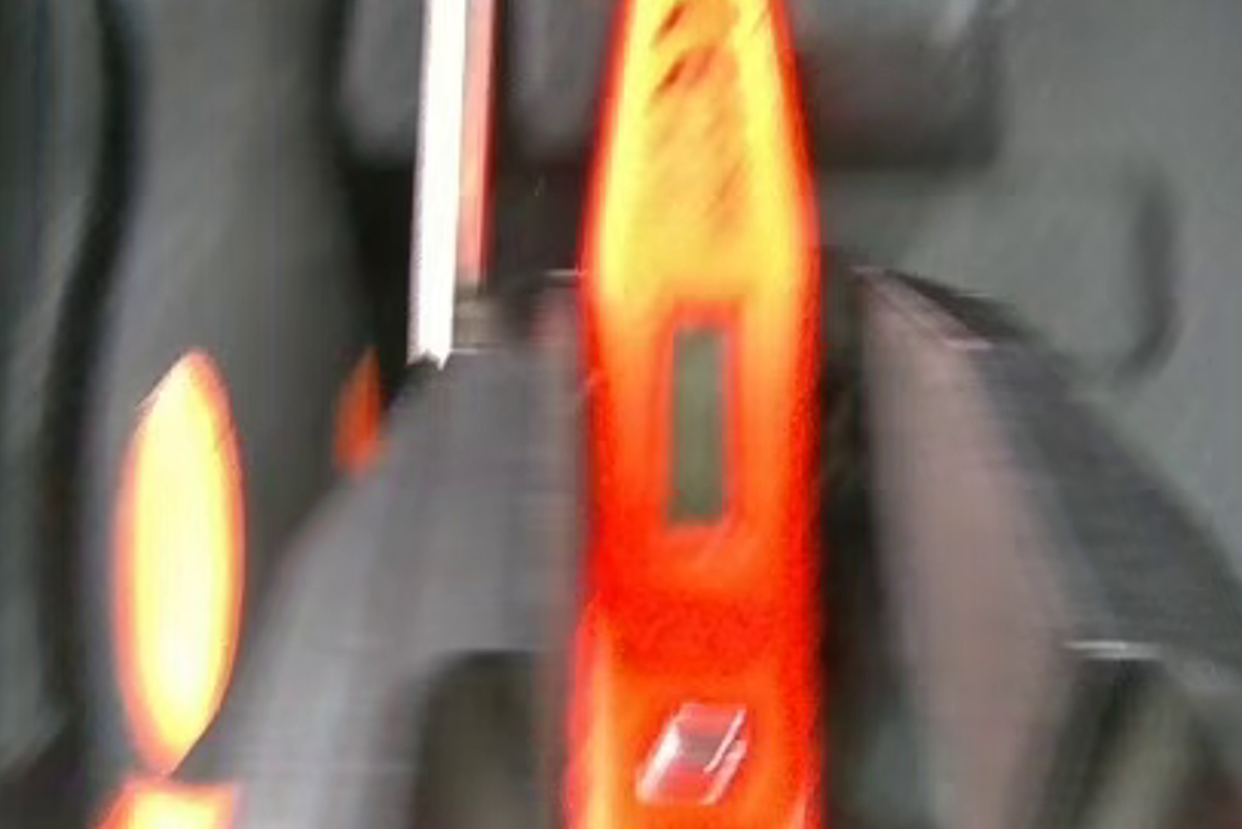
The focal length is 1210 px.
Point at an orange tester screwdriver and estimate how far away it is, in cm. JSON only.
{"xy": [695, 674], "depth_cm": 9.6}
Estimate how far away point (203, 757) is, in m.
0.097
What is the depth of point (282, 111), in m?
0.102
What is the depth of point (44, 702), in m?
0.102
